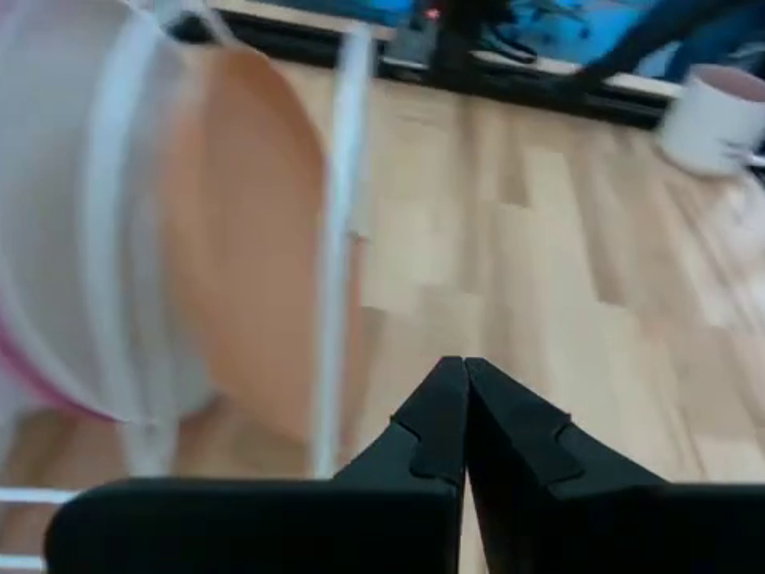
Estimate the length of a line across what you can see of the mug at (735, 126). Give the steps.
Real span ~ 11.8 cm
Opposite edges: (707, 174), (762, 82)
Span in pixels = sqrt((762 - 707)**2 + (174 - 82)**2) = 107 px
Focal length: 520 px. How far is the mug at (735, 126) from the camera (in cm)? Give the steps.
Depth = focal length * real span / span in pixels = 520 * 11.8 / 107 = 57.3 cm
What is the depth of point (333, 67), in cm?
63.1
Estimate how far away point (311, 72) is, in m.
0.612
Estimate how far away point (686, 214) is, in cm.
51.2
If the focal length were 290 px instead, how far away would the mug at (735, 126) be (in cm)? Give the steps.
Depth = focal length * real span / span in pixels = 290 * 11.8 / 107 = 32.0 cm
